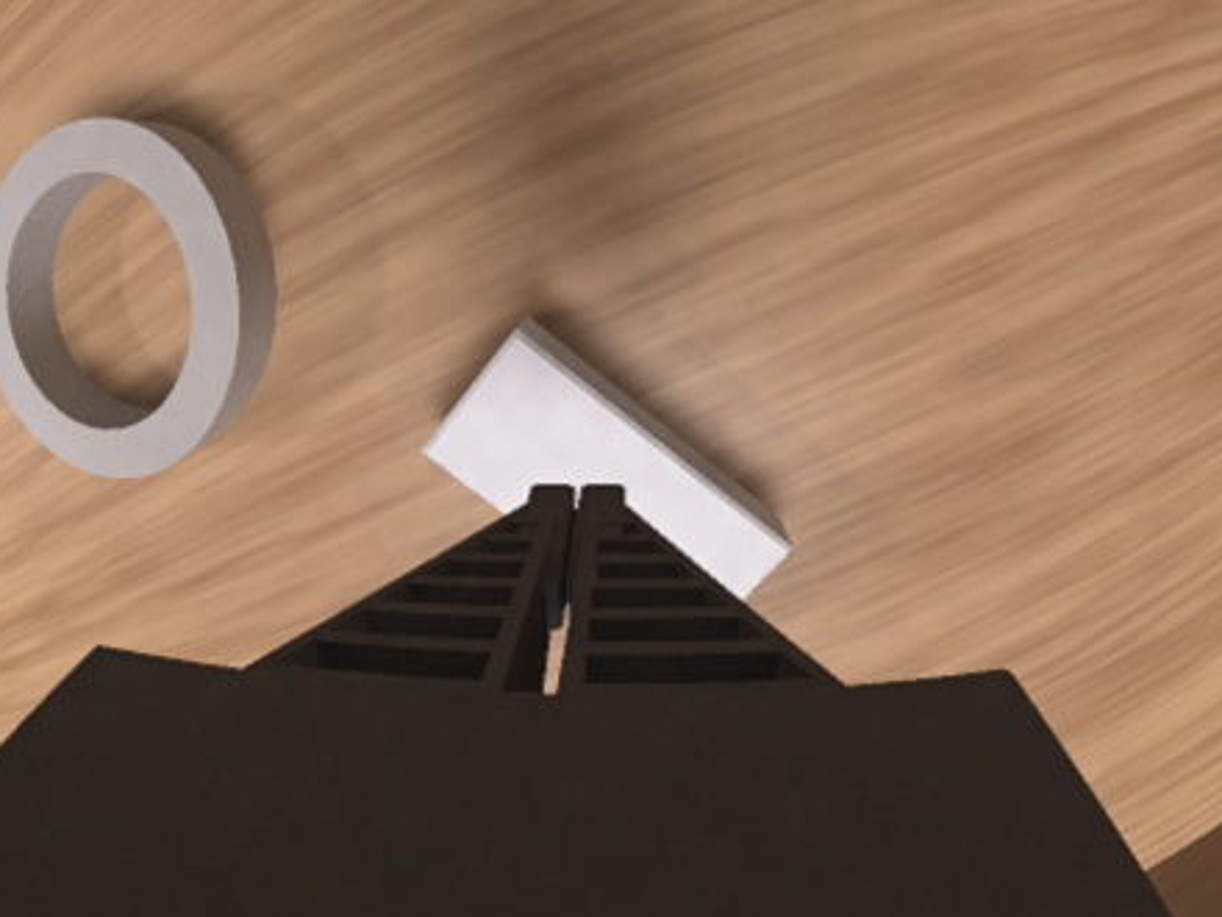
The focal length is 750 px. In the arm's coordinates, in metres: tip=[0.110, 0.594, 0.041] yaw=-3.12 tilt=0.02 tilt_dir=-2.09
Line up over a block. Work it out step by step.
Block: pixel (601, 440)
Spot straight below the gripper: (589, 428)
Offset right in the picture ≈ 0.003 m
Offset up in the picture ≈ -0.003 m
Picture right, in the arm's axes = (cos(yaw), sin(yaw)) = (cos(-3.12), sin(-3.12)) = (-1.000, -0.022)
Picture up, in the arm's axes = (-sin(yaw), cos(yaw)) = (0.022, -1.000)
Move = offset right · picture right + offset up · picture up = 0.003 · (-1.000, -0.022) + (-0.003) · (0.022, -1.000) = (-0.003, 0.003) m
Goal = tip + move = (0.110, 0.594) + (-0.003, 0.003) = (0.107, 0.597) m
Distance to move = √((-0.003)² + 0.003²) = 0.004 m
Lined up to begin with (within 0.02 m)? 0.004 < 0.02, so yes
